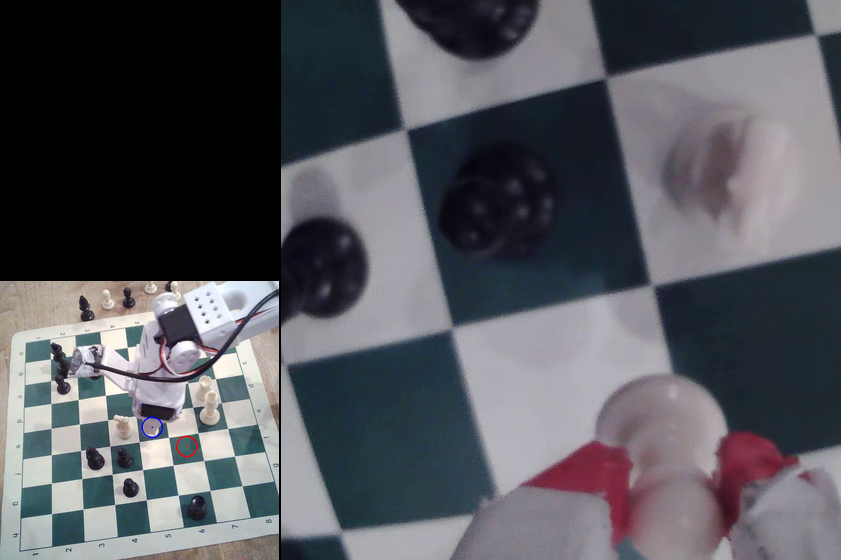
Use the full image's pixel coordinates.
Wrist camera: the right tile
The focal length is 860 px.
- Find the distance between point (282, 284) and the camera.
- 130mm
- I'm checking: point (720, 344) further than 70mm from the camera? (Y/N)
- Y
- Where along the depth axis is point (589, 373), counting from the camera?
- 154mm
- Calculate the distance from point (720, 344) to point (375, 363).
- 65mm
